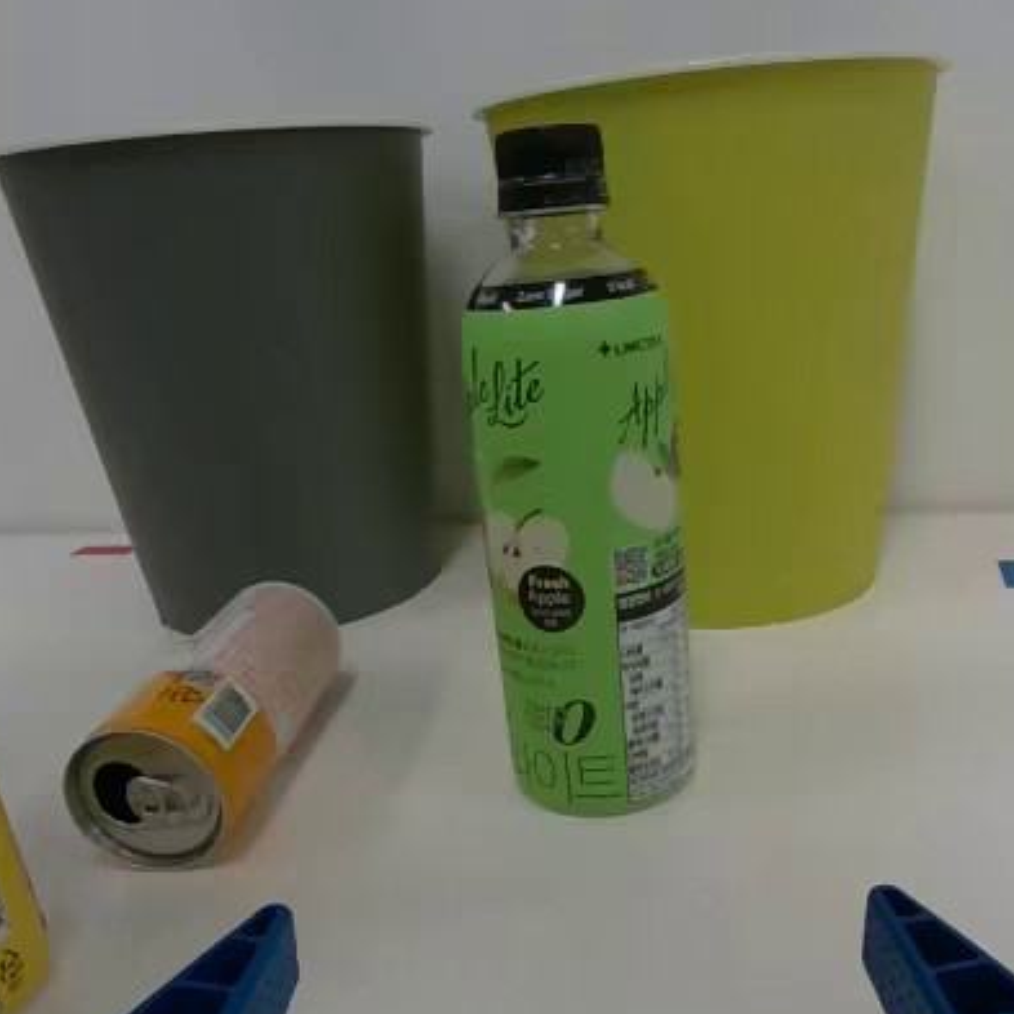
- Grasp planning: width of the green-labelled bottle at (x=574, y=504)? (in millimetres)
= 61
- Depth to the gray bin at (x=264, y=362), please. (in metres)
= 0.447
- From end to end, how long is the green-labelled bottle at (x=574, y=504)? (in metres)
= 0.207
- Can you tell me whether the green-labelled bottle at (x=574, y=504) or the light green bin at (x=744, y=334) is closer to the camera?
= green-labelled bottle
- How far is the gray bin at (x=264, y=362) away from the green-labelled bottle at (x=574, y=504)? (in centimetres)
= 22.5
